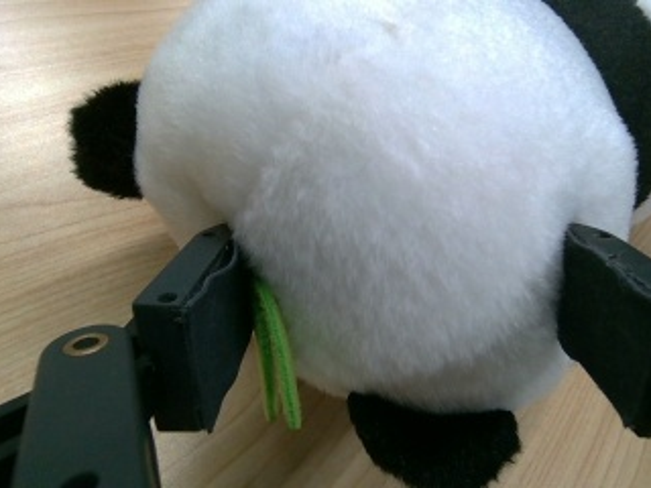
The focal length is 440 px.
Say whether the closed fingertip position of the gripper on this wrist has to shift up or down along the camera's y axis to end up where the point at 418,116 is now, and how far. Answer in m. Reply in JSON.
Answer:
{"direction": "up", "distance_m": 0.027}

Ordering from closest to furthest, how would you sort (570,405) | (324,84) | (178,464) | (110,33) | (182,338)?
(182,338) → (324,84) → (178,464) → (570,405) → (110,33)

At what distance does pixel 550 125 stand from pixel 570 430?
0.121 m

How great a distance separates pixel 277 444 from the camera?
13.0 centimetres

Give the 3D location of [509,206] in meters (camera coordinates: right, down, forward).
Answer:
(0.036, -0.007, 0.084)

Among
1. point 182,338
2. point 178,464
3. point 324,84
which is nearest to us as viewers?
point 182,338

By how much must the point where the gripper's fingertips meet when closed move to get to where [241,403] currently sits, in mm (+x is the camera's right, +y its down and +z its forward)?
(-42, 46, 24)

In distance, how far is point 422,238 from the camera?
85 mm

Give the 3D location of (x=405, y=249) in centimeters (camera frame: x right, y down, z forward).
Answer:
(1.6, 0.1, 8.6)

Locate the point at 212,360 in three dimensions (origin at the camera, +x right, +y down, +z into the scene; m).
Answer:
(-0.019, 0.020, 0.076)

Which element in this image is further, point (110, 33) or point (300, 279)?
point (110, 33)

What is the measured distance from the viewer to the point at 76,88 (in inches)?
8.06

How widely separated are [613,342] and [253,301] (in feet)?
0.219

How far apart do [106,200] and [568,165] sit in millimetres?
156

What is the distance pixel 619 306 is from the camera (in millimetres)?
68

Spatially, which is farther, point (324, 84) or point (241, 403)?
point (241, 403)

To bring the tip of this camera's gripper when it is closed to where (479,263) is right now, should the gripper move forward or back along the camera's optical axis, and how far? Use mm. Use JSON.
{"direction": "back", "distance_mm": 24}

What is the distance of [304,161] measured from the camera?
0.296 feet

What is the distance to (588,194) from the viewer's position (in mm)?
85

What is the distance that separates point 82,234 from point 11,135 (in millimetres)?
58

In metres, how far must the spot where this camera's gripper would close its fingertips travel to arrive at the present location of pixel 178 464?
0.081

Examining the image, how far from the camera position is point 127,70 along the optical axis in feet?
0.730

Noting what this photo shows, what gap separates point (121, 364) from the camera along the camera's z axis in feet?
0.207

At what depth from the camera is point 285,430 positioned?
0.133 meters

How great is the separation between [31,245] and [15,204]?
0.065ft

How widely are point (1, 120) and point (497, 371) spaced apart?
0.203 metres

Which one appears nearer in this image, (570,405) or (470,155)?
(470,155)
